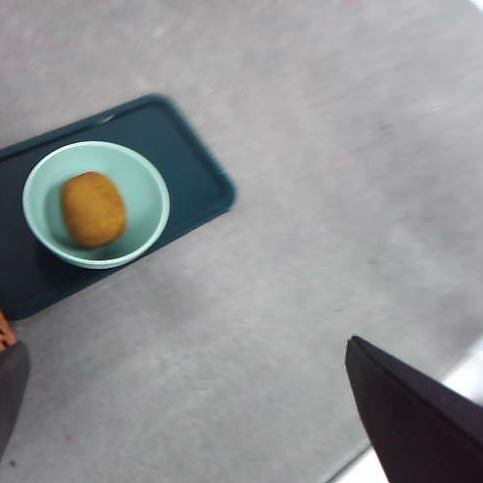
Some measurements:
(1) Is the orange-brown fruit more than 0.04m wide from edge to edge?
Solution: yep
(2) The plate located at <182, 161> is the destination. Which way should the orange-brown fruit be pushed: left or right?
Solution: right
(3) Should the mint-teal bowl located at <142, 196> be moved right or left so that it lands in the horizontal middle of the photo?
Solution: right
